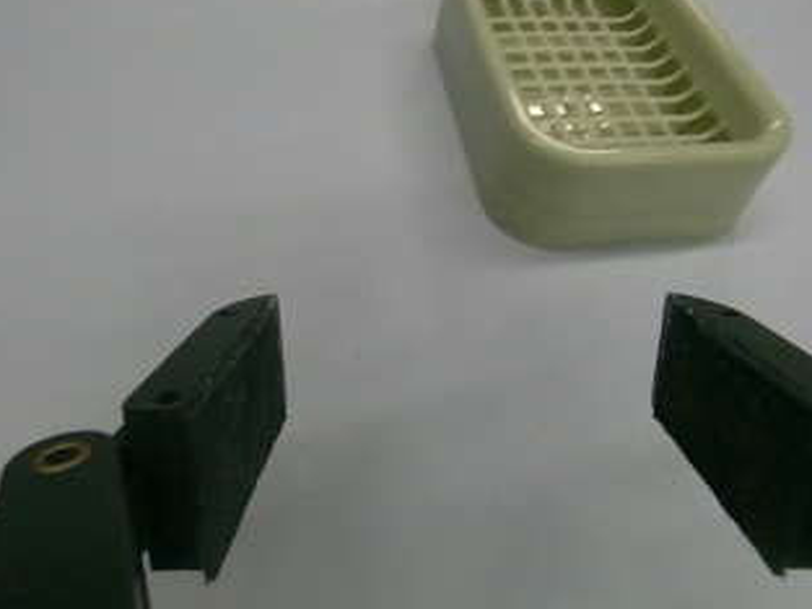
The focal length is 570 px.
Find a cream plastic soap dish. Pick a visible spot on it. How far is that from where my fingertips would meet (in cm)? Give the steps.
Where the fingertips would meet: at (460, 335), depth ≈ 11.4 cm
Cream plastic soap dish: at (623, 123), depth ≈ 17.8 cm
Ahead = object depth − fingertip depth = 17.8 − 11.4 = 6.4 cm
Right of the fingertips ≈ 5.8 cm
Down from the fingertips ≈ -6.3 cm
Total distance = √(ahead² + right² + down²) = √(6.4² + 5.8² + (-6.3)²) = 10.7 cm
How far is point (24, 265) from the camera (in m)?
0.150
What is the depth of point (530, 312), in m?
0.155
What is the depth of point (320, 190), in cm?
17.4
